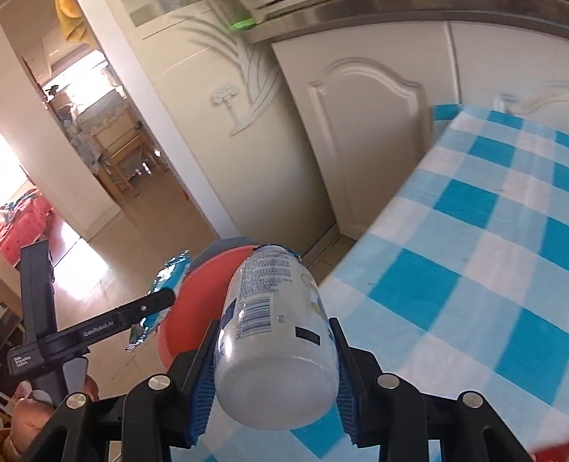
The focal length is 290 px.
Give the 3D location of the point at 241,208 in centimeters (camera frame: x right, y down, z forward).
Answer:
(-11.6, -6.1, 78.1)

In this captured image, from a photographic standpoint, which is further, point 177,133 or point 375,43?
point 177,133

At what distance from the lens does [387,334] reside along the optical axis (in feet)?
0.615

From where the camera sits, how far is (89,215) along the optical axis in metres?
2.128

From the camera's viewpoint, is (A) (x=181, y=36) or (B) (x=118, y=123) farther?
(B) (x=118, y=123)

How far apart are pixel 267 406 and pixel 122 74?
0.606m

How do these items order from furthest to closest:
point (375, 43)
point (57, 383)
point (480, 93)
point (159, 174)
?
point (159, 174), point (375, 43), point (480, 93), point (57, 383)

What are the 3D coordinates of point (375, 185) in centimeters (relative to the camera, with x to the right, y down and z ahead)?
(22.4, -11.3, 68.4)

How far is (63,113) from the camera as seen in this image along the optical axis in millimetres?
2049

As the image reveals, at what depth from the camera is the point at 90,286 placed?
5.259 ft

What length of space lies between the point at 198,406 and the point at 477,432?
7.9 cm

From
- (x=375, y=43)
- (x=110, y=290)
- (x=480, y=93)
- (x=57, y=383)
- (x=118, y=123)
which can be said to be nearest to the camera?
(x=57, y=383)

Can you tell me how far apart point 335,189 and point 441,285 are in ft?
2.096

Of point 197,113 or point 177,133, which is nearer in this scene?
point 177,133

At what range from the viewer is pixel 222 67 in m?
0.612

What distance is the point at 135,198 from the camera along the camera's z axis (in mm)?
2340

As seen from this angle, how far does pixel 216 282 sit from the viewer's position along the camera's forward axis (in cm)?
45.7

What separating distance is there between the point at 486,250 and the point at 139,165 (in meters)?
2.903

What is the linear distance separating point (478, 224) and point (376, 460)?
0.210 m

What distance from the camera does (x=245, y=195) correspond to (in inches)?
30.65

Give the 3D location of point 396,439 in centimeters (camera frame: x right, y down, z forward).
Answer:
(2.6, 4.7, 5.0)

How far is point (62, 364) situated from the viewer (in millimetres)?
157

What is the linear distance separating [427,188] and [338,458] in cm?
25.8
